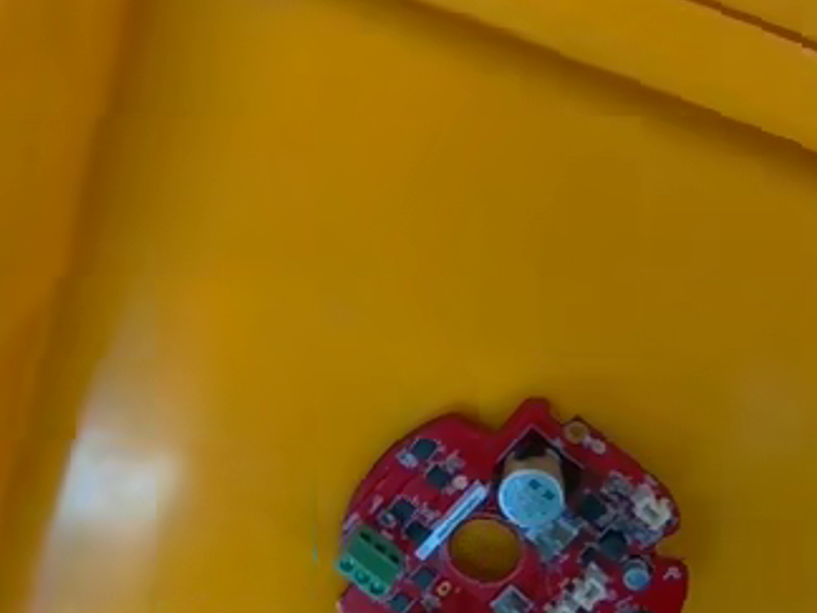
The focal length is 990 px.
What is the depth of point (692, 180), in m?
0.237
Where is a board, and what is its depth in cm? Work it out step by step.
Pixel: (510, 563)
Edges: (346, 581), (661, 543)
Size in pixels = sqrt((661 - 346)^2 + (581 - 543)^2) = 317 px
Real size ≈ 8.3 cm
Distance from the camera = focal length * real size / size in pixels = 990 * 8.3 / 317 = 25.9 cm
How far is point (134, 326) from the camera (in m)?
0.257
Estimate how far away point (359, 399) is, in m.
0.261
